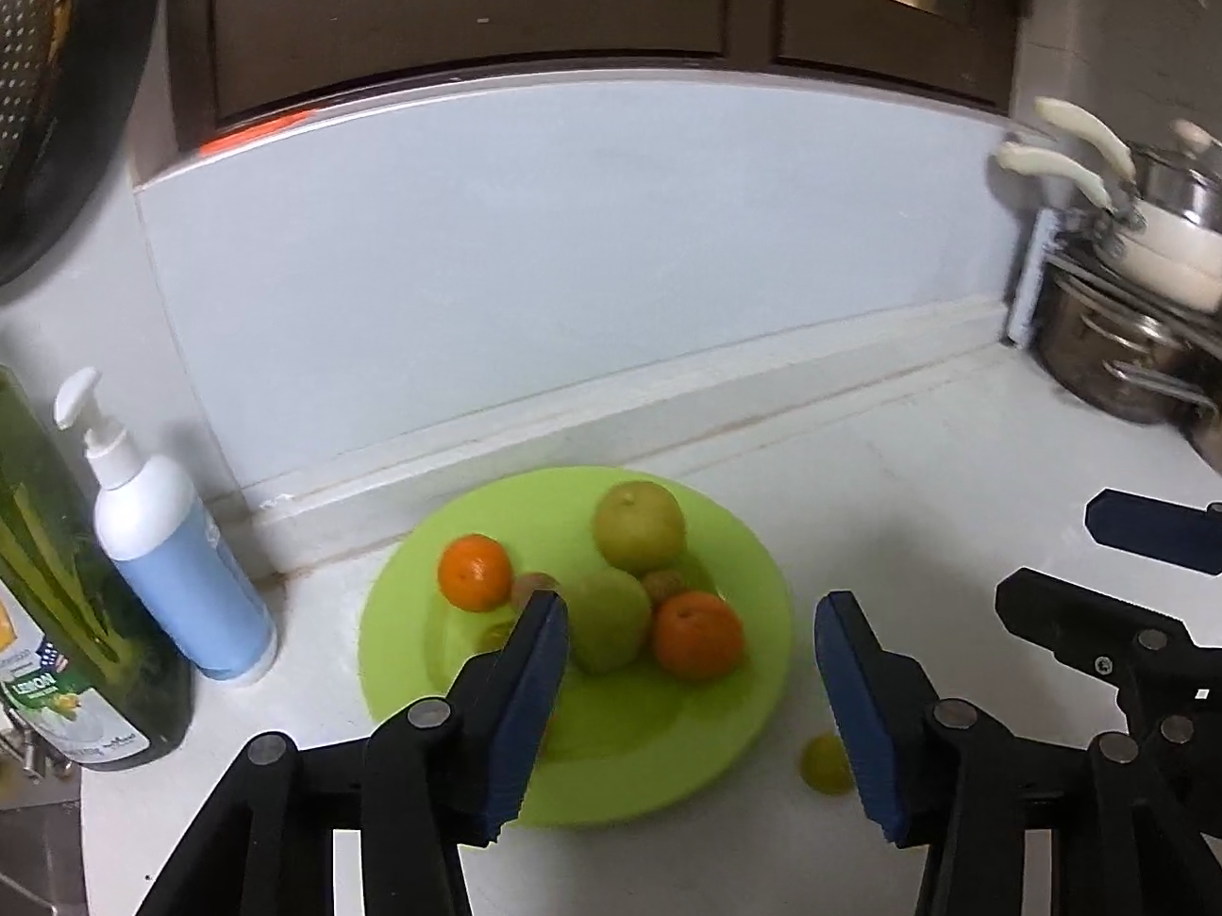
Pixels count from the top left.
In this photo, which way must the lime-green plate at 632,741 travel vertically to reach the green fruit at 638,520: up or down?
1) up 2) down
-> 1)
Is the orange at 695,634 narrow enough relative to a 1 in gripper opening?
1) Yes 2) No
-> 2)
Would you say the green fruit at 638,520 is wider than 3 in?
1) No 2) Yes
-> 1)
